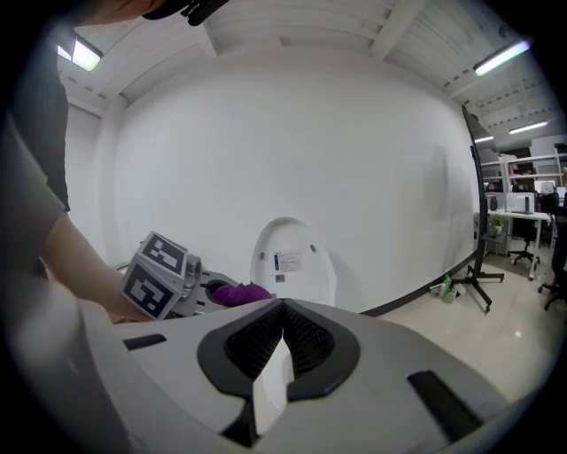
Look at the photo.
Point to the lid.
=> <292, 262>
